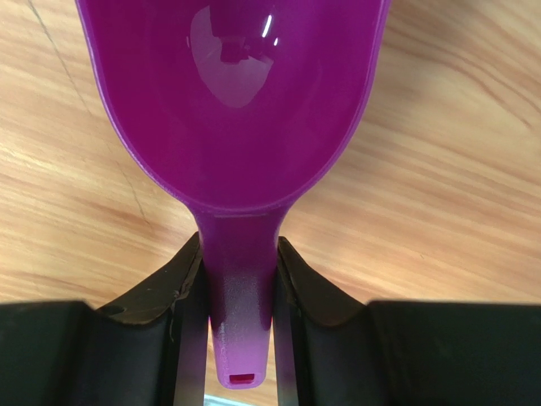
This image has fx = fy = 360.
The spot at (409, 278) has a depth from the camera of 20 cm.
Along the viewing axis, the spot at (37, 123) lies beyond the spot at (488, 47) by 3 cm.
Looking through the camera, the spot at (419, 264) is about 19 cm away.
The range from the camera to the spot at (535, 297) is 20 cm.
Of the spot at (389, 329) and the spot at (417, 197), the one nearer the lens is the spot at (389, 329).
